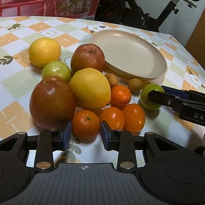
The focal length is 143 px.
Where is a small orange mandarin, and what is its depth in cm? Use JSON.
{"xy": [85, 123], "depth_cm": 16.8}
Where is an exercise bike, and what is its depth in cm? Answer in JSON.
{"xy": [133, 4], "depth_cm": 106.4}
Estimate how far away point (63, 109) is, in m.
0.16
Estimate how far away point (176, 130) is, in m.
0.22
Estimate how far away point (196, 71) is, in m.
0.38
